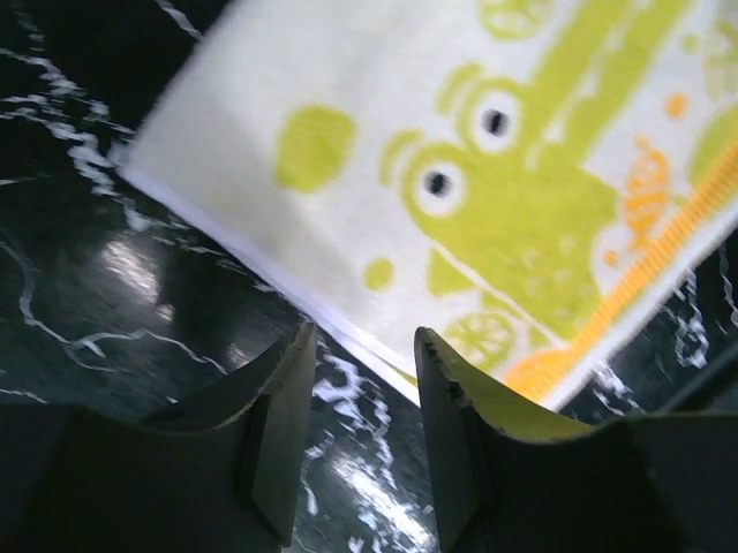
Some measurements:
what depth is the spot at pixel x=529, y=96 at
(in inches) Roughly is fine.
7 inches.

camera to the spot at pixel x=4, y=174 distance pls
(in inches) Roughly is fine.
6 inches.

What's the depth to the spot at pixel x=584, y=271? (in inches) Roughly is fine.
9 inches.

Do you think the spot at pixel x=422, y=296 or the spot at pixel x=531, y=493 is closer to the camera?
The spot at pixel x=531, y=493.

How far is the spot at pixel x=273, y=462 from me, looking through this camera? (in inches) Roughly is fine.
4 inches.

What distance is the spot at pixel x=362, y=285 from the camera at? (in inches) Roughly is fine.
7 inches.

